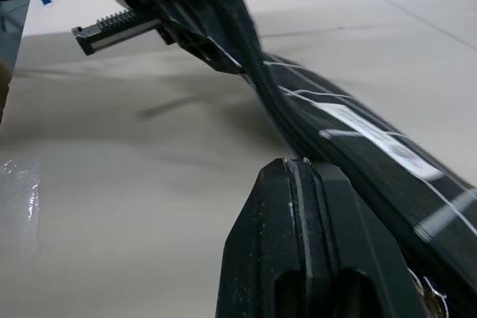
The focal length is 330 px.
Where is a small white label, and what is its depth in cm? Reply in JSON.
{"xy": [403, 155], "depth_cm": 11.8}
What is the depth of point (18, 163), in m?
0.20
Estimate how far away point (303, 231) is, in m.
0.06
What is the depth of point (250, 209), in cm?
7.1
